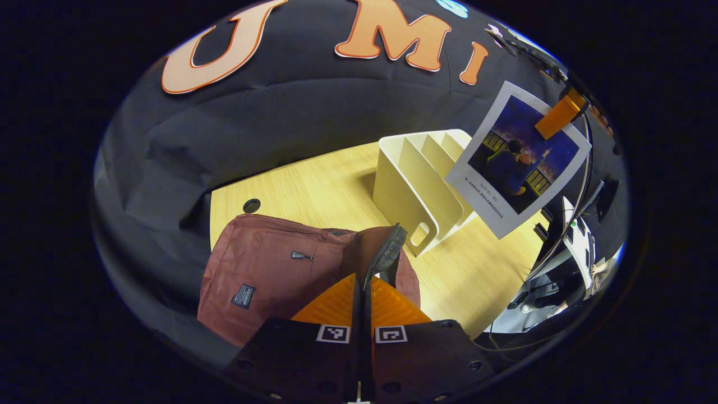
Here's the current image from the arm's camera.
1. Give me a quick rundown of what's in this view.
A fisheye wrist view shows a light wood-look table with a reddish-brown bag and a cream divided organizer on it, with orange gripper fingers at the bottom. A printed picture hangs from an orange clip on the right. Large orange-edged letters are stuck to the dark backdrop behind.
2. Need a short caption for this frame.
Gripper reaching toward a maroon bag on a table beside a cream desktop organizer.
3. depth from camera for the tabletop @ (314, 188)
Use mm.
528
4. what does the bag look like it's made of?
It looks like a woven fabric, probably nylon or canvas.
